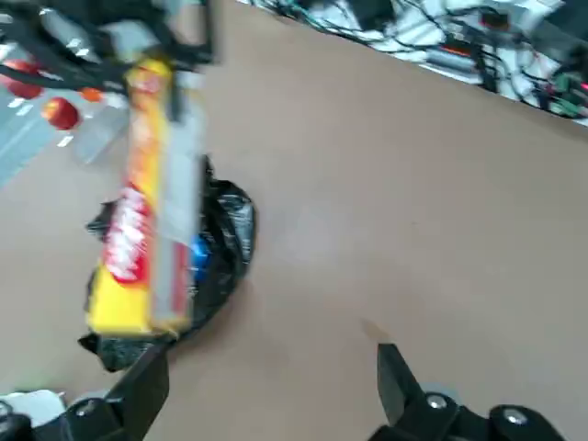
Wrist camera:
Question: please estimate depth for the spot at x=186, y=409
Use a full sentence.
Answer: Seen from the camera, the spot at x=186, y=409 lies at a depth of 571 mm.

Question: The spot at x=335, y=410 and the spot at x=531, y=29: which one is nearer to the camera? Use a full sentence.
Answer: Of the spot at x=335, y=410 and the spot at x=531, y=29, the camera is closer to the spot at x=335, y=410.

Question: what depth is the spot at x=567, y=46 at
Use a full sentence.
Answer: The spot at x=567, y=46 appears at a camera distance of 614 mm.

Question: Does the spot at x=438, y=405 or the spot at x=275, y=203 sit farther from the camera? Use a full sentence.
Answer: Given the spot at x=438, y=405 and the spot at x=275, y=203, the farther one from the lens is the spot at x=275, y=203.

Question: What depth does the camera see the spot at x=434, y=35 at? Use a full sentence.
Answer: The spot at x=434, y=35 sits 743 mm from the camera.

